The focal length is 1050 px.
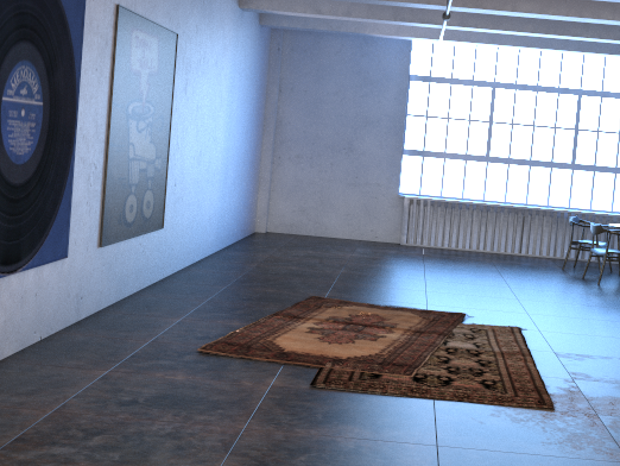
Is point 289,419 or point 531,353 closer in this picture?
point 289,419

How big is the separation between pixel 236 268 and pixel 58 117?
18.4ft

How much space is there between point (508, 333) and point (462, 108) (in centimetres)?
929

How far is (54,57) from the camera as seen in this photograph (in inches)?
307

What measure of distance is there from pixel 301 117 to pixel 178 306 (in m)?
9.01

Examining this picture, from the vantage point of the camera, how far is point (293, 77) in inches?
733

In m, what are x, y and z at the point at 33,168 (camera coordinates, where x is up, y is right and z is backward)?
(0.46, -1.94, -7.61)

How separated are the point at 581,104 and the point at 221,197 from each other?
23.1 ft

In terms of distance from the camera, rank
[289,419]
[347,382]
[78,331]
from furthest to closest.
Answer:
1. [78,331]
2. [347,382]
3. [289,419]

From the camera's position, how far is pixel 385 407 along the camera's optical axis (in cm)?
679

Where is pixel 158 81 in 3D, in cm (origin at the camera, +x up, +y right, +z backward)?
(154, -153, -1085)

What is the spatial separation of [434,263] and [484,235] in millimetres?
2768

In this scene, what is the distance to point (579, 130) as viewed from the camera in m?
18.3

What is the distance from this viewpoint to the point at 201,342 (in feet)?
27.7

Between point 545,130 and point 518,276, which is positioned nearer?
point 518,276

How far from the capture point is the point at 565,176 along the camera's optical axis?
60.3 feet

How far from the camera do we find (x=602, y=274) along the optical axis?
1615 cm

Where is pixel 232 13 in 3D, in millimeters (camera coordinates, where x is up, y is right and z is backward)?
(3020, -1065, -14558)

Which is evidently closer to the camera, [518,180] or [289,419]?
[289,419]

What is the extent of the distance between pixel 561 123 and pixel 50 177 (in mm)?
12233

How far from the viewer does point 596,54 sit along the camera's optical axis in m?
16.6

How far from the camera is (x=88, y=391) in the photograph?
6.68m

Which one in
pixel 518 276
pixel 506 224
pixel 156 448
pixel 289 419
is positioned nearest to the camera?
pixel 156 448
